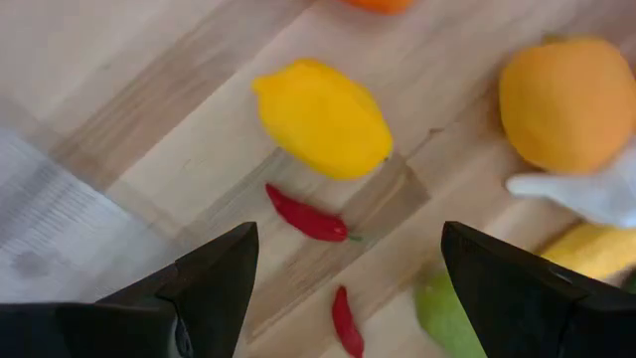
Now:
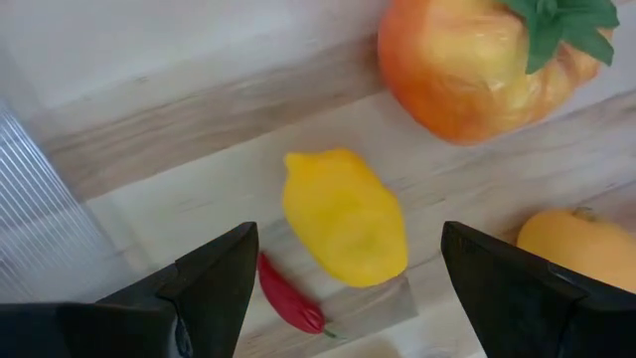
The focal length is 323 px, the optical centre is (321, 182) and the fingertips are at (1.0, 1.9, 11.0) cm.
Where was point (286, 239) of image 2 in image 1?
[287, 164]
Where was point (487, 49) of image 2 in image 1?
out of view
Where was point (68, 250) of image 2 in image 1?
[109, 237]
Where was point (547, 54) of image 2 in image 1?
out of view
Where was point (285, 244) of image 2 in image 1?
[288, 170]
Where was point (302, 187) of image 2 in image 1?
[274, 101]
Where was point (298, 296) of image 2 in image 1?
[317, 214]
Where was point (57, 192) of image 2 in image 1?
[82, 191]
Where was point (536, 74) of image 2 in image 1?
out of view
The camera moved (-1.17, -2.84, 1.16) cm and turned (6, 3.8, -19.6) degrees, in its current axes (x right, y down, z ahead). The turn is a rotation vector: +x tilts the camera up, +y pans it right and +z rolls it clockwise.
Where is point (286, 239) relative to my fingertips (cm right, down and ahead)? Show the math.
In image 1: (287, 164)
Lens distortion: small
Corrected for the turn = (287, 164) rotated by (-6, -3.8, 19.6) degrees = (268, 183)
Shift in y = 183 - 239 = -56 px
Pixels from centre = 183 - 182 = 1 px
Depth = (focal length × move down - pixels from centre × move ahead) / shift = (323 × (-2.84) - 1 × 1.16) / (-56) = (-917.32 - 1.16) / (-56) = -918.48 / (-56) = 16.4 cm
Right of the camera = (x - centre x) × depth / focal length = (286 - 321) × 16.4 / 323 = -1.8 cm
Down from the camera = (y - centre y) × depth / focal length = (239 - 182) × 16.4 / 323 = 2.9 cm
From the fingertips = (right, down, depth) - fingertips = (-1.8, 2.9, 16.4) - (1.0, 1.9, 11.0) = (-2.8, 1.0, 5.4) cm
Is that point where the fingertips would close? no
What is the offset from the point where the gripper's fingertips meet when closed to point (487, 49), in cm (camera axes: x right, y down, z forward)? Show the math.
In image 1: out of view, so can't triangulate
Depth by eye ≈ 9.7 cm
Right of the camera = (x - centre x) × depth / focal length = (487 - 321) × 9.7 / 323 = 5.0 cm
Down from the camera = (y - centre y) × depth / focal length = (49 - 182) × 9.7 / 323 = -4.0 cm
From the fingertips = (right, down, depth) - fingertips = (5.0, -4.0, 9.7) - (1.0, 1.9, 11.0) = (4.0, -5.9, -1.3) cm
Is that point where the fingertips would close? no
